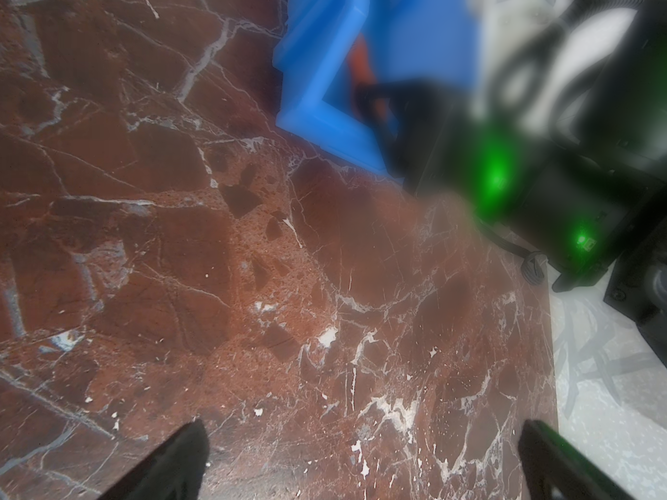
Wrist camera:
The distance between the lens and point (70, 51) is 20 centimetres.
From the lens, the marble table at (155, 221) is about 22 centimetres away.
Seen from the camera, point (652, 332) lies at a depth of 14 centimetres.
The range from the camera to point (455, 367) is 40 centimetres.
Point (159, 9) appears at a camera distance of 23 centimetres.
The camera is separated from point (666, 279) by 13 centimetres.
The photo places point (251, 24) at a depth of 27 centimetres.
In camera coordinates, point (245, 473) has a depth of 23 centimetres.
